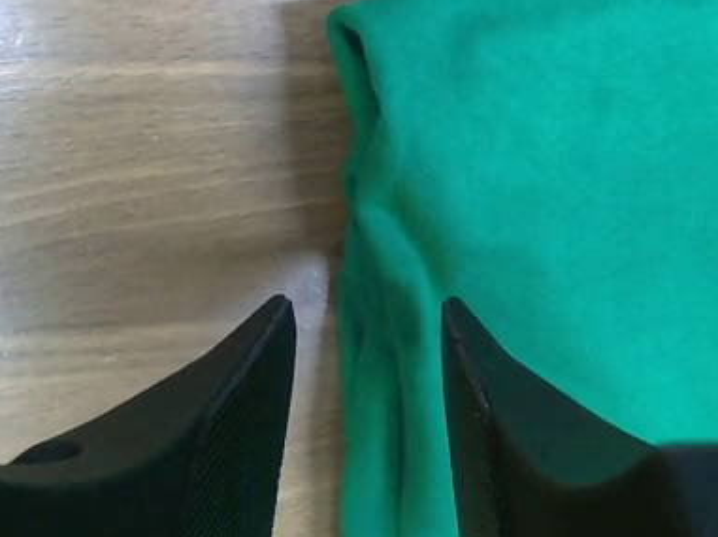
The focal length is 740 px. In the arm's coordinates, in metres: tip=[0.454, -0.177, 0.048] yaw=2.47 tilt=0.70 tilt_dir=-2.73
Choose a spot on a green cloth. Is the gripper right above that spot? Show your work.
Green cloth: at (698, 174)
Spot straight below the gripper: (323, 268)
Gap right in the image ≈ 0.100 m
Gap up in the image ≈ 0.017 m
Image right, in the arm's axes = (cos(yaw), sin(yaw)) = (cos(2.47), sin(2.47)) = (-0.783, 0.622)
Image up, in the arm's axes = (-sin(yaw), cos(yaw)) = (-0.622, -0.783)
Move = gap right * image right + gap up * image up = 0.100 * (-0.783, 0.622) + 0.017 * (-0.622, -0.783) = (-0.089, 0.049) m
Target = tip + move = (0.454, -0.177) + (-0.089, 0.049) = (0.365, -0.128) m
Distance to move = sqrt((-0.089)^2 + 0.049^2) = 0.102 m
Lined up (within 0.02 m)? 0.102 >= 0.02, so no
